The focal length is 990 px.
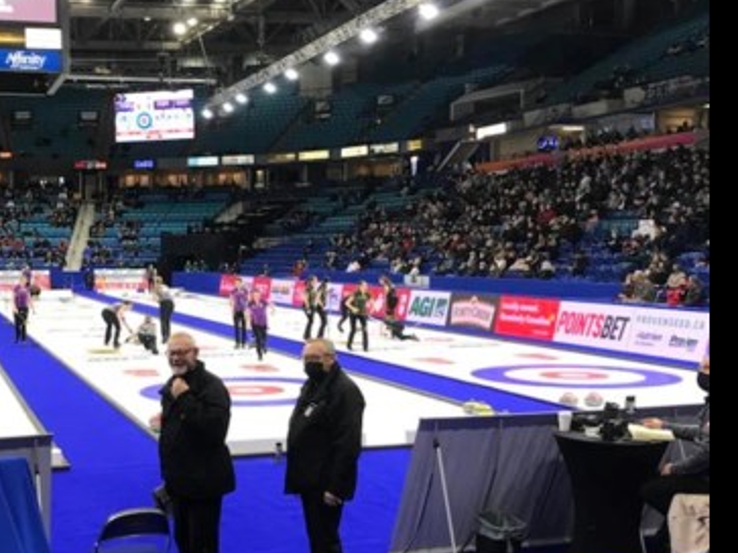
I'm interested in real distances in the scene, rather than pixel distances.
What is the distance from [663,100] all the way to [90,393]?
82.1 ft

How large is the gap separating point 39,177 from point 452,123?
25831 mm

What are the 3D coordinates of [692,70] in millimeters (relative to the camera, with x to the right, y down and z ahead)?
(9749, -6215, 32915)

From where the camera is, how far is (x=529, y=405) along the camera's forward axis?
1226cm

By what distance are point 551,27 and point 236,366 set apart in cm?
3042

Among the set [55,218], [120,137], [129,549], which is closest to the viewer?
[129,549]

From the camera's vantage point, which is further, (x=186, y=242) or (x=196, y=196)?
(x=196, y=196)

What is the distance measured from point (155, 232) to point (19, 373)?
3707cm

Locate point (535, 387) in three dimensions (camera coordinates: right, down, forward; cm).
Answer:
(225, 153, 1386)

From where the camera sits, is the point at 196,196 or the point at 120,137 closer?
the point at 120,137

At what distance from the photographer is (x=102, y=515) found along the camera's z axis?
24.7ft

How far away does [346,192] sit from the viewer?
166ft

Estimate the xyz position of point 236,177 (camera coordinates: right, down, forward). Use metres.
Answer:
(-7.95, -5.92, 59.75)

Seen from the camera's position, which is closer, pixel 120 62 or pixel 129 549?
pixel 129 549

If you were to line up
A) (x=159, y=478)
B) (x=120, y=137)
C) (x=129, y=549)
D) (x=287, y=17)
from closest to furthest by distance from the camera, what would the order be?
(x=129, y=549) < (x=159, y=478) < (x=120, y=137) < (x=287, y=17)

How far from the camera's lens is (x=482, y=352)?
59.8 feet

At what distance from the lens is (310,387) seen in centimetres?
577

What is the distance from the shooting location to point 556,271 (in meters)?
28.2

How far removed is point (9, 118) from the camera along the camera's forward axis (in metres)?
54.7

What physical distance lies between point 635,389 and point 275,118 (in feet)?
144

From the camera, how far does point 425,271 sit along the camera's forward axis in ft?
110

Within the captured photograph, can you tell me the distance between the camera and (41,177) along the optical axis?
186 ft

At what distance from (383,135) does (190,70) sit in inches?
383
